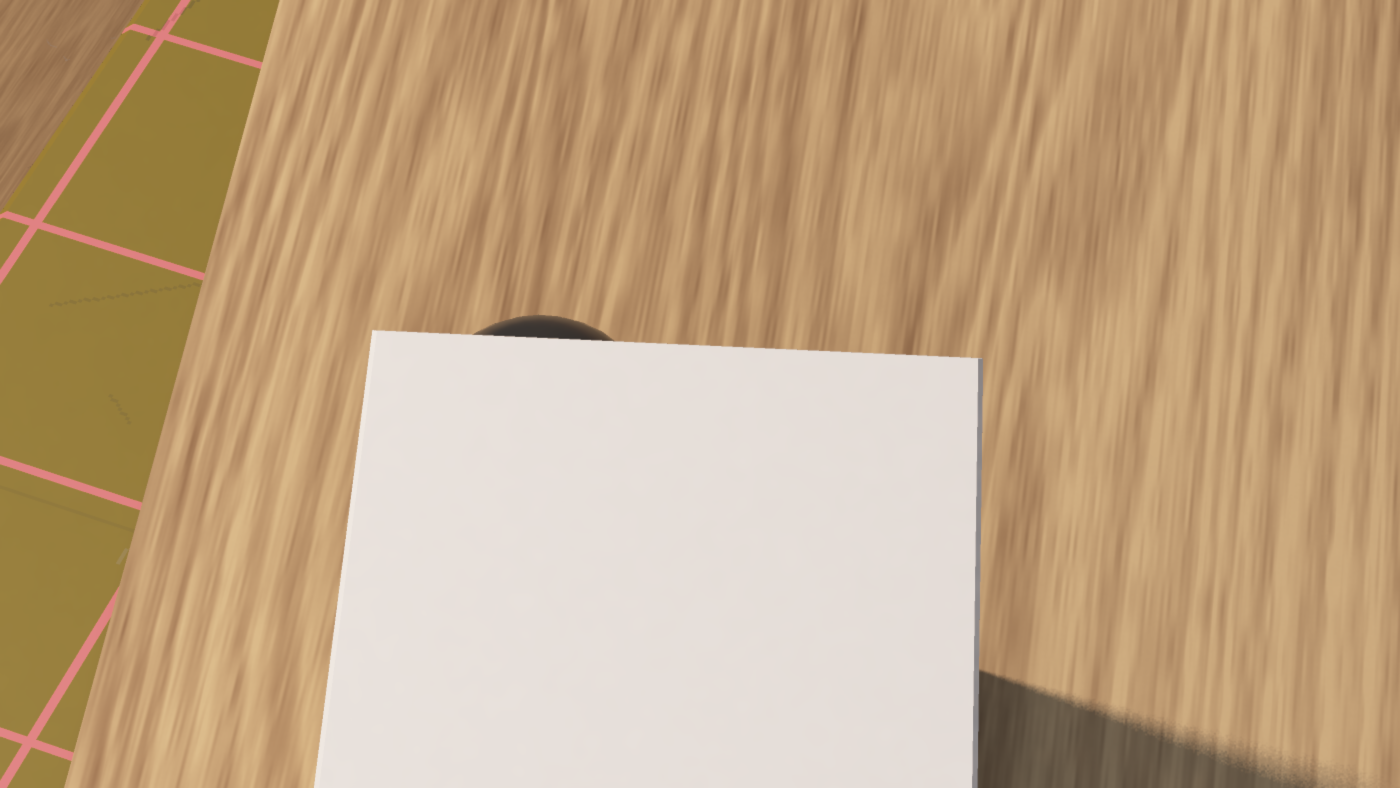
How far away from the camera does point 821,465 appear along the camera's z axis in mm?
678

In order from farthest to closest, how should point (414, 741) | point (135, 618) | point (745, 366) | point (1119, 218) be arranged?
1. point (1119, 218)
2. point (135, 618)
3. point (745, 366)
4. point (414, 741)

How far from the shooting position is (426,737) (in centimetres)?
64.5

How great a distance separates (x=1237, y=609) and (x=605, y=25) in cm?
17.2

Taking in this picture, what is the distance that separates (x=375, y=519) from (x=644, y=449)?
0.042m

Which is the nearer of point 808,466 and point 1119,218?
point 808,466

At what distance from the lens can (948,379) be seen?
2.260 ft

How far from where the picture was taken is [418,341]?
2.272 ft

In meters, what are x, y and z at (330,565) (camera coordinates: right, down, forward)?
(-0.062, 0.029, 0.763)

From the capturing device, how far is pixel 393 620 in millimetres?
658

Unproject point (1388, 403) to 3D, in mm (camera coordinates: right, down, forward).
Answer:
(119, 2, 788)

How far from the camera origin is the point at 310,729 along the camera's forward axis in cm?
74.1

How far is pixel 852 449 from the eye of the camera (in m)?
0.680

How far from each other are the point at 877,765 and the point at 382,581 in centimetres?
7.8

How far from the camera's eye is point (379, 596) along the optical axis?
661 mm

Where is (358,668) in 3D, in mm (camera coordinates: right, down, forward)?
(-49, 39, 653)

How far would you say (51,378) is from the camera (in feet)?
2.590

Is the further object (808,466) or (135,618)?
(135,618)

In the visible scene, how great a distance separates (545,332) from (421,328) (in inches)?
2.24

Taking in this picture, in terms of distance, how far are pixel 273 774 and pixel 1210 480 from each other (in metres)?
0.167

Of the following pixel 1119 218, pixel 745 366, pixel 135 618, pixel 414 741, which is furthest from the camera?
pixel 1119 218

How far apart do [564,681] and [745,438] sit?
2.05 inches
